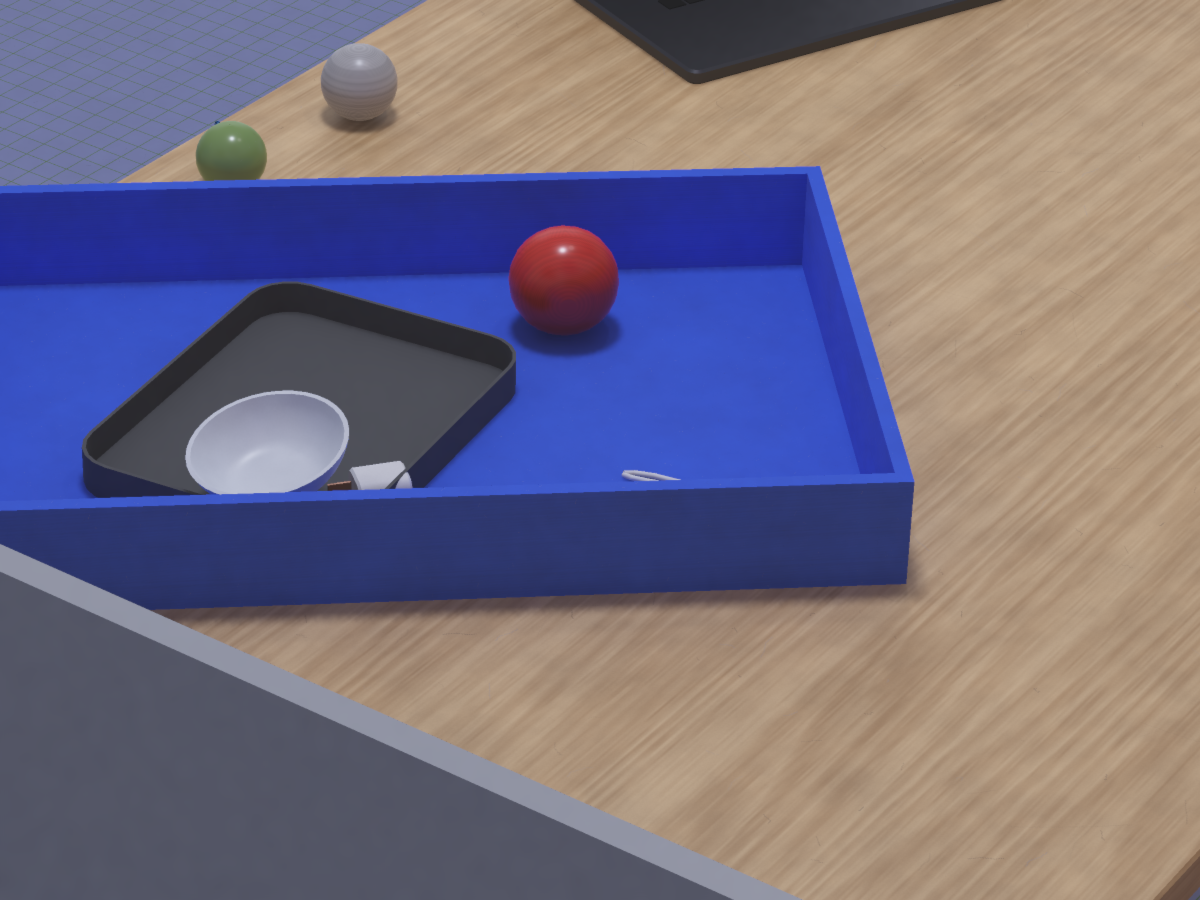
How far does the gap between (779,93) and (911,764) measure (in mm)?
836

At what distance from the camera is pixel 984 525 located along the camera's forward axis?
251.2cm

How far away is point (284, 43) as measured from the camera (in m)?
4.942

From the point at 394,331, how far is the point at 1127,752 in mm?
624

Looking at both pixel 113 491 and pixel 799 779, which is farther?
pixel 113 491

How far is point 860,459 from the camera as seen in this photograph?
255.1 centimetres

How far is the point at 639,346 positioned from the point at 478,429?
154mm

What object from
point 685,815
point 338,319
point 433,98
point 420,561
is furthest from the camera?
point 433,98

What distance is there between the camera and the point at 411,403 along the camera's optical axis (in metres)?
2.606

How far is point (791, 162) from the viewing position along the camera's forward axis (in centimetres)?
291.1

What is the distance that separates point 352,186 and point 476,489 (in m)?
0.387

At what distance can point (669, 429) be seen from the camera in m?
2.593

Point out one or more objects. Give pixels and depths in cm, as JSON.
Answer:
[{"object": "ball", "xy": [231, 153], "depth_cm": 281.8}]

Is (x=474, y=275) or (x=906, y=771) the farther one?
(x=474, y=275)

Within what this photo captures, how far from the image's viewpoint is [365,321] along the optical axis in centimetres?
268.0

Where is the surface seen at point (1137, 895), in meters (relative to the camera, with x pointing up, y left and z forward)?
(-0.246, -0.297, 2.203)

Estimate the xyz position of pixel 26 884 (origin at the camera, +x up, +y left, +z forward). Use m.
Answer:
(-0.248, 0.327, 2.276)

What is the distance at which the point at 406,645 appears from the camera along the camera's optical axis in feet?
7.829
